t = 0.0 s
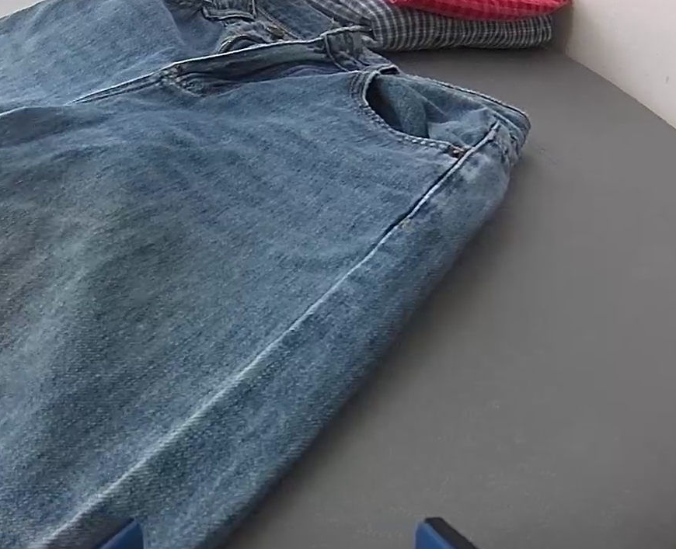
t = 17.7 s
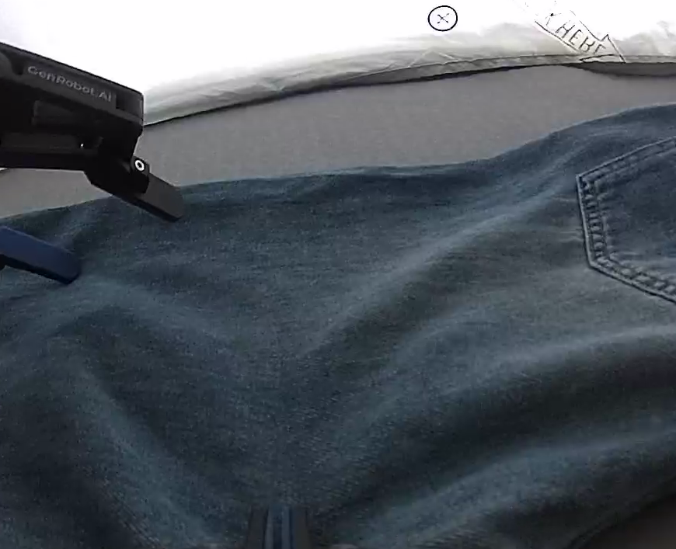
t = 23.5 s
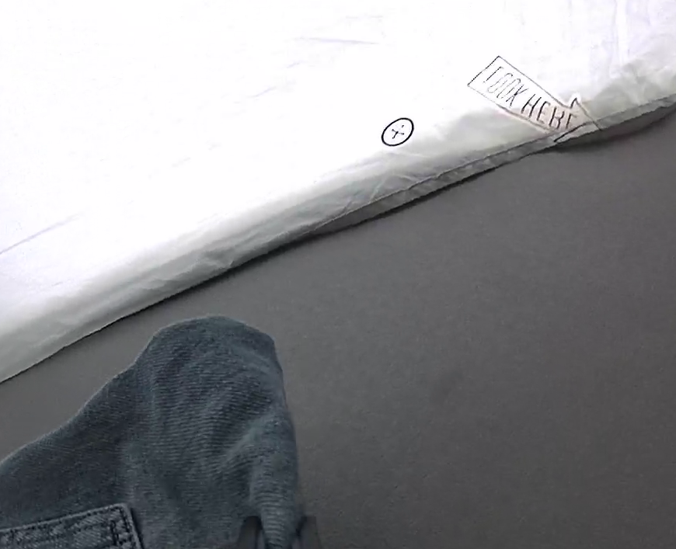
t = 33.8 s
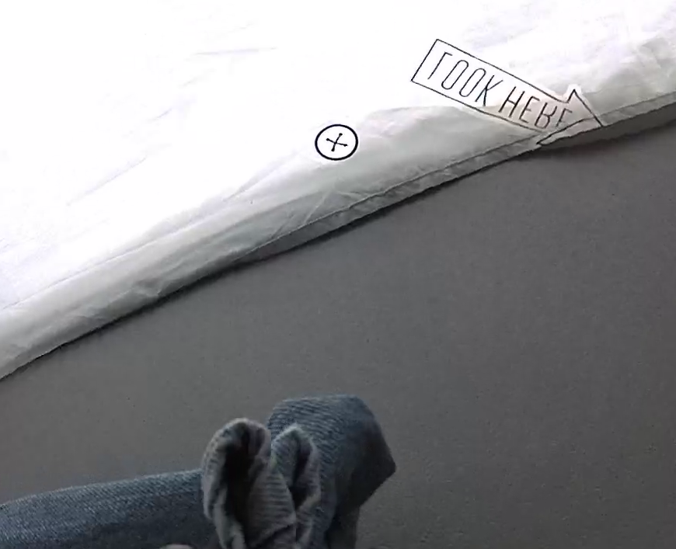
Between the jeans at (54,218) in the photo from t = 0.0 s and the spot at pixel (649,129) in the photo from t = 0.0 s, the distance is 53.4 cm.
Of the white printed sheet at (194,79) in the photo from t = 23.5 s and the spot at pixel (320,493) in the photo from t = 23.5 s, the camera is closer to the spot at pixel (320,493) in the photo from t = 23.5 s.
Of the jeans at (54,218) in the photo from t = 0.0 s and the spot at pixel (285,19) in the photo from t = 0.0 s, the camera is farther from the spot at pixel (285,19) in the photo from t = 0.0 s.
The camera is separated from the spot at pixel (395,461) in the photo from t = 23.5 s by 26.0 cm.
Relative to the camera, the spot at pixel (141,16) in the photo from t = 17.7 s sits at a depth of 43.4 cm.
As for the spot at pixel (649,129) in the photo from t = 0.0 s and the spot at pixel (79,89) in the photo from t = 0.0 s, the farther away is the spot at pixel (649,129) in the photo from t = 0.0 s.
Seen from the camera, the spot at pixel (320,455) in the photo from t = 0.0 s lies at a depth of 20.5 cm.
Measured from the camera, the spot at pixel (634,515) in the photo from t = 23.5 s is 20.6 cm away.
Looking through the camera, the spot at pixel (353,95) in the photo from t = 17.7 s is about 50.0 cm away.
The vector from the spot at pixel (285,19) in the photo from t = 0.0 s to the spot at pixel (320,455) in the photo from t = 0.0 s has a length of 41.2 cm.
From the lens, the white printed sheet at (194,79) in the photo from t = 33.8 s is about 35.3 cm away.
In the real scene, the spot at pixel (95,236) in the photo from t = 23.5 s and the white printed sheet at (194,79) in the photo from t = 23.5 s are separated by 13.8 cm, point to point.
